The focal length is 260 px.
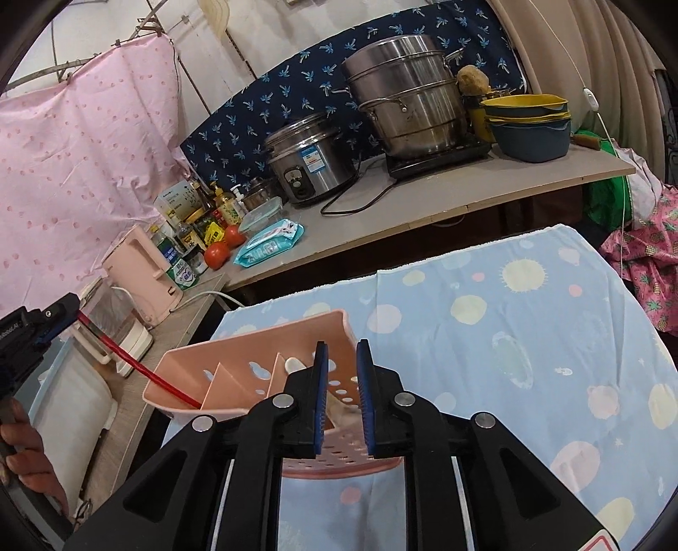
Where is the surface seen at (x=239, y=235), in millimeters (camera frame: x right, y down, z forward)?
(-337, -165, 819)

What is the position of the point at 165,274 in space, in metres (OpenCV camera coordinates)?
(-0.490, -0.030, 0.617)

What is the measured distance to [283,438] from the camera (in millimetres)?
62

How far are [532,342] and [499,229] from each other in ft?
1.429

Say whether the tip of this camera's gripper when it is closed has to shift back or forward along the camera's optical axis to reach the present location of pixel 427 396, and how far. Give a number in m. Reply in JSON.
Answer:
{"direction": "forward", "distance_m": 0.098}

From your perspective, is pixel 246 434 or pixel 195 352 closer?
pixel 246 434

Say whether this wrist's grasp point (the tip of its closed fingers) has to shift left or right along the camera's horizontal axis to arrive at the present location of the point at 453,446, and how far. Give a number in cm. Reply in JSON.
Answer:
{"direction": "right", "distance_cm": 3.0}

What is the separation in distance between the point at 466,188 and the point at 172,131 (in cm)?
121.3

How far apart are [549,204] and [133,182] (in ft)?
4.525

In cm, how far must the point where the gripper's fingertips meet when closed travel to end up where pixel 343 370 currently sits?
5.5

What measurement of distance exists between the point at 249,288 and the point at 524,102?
0.885 meters

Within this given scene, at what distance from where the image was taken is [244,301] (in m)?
0.637

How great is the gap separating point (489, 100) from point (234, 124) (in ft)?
3.096

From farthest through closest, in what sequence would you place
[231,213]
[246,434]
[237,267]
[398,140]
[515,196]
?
[231,213], [237,267], [398,140], [515,196], [246,434]

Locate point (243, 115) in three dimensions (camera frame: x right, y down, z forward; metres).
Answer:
(-0.397, -0.692, 0.857)

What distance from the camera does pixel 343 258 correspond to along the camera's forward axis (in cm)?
55.8

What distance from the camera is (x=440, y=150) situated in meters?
0.565

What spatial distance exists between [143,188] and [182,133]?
1.233 feet

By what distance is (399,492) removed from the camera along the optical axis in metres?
0.165

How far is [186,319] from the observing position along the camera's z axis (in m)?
0.511

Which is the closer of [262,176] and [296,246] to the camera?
[296,246]

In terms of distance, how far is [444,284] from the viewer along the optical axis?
331 mm

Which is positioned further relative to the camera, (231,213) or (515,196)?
(231,213)

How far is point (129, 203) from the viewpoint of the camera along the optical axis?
2.352 feet

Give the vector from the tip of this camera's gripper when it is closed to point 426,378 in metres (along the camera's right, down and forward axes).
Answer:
(0.085, 0.058, 0.115)

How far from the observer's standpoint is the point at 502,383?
0.199 meters

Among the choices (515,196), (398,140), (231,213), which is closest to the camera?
(515,196)
